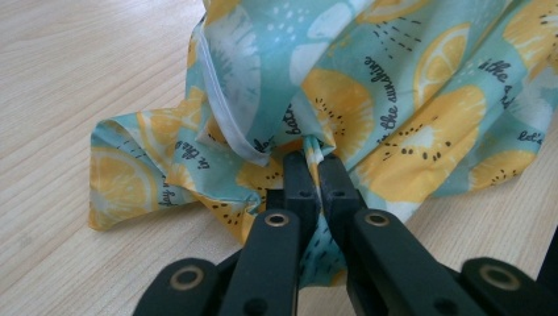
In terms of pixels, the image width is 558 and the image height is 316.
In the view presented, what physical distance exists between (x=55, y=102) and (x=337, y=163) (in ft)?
0.658

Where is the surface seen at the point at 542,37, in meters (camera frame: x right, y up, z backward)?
(0.112, 0.051, -0.121)

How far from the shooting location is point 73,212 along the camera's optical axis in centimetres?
15.2

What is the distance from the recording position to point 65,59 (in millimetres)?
215

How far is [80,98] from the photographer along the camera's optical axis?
0.195 m

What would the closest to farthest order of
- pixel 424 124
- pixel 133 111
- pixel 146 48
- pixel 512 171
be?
pixel 424 124, pixel 512 171, pixel 133 111, pixel 146 48

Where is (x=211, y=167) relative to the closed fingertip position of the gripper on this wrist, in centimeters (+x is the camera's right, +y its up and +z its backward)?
(-3.7, 0.3, -0.4)

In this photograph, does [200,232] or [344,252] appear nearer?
[344,252]

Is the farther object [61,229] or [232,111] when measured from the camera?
[61,229]

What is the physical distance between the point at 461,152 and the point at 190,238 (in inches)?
5.21

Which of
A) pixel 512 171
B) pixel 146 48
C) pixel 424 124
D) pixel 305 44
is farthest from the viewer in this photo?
pixel 146 48

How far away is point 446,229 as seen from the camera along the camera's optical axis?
14.6 cm

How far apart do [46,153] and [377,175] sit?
7.43 inches

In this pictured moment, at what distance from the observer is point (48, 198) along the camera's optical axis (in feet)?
0.512

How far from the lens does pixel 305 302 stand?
0.129 metres

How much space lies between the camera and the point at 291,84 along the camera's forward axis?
0.079 m

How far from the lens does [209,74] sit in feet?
0.278

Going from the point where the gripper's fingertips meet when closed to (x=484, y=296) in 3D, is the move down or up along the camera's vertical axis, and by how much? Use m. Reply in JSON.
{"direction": "down", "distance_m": 0.017}

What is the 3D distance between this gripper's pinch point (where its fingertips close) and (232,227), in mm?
36

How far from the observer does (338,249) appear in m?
0.081

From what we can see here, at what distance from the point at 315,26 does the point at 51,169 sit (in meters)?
0.173

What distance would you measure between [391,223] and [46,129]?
0.210 meters

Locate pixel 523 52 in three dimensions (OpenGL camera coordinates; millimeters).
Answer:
(105, 46, -122)

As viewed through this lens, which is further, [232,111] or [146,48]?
[146,48]

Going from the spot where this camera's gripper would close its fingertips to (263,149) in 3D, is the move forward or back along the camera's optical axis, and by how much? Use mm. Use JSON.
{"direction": "back", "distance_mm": 18}

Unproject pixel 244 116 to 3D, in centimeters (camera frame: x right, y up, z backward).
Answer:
(-1.1, 1.3, -8.6)

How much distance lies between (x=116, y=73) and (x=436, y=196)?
227 mm
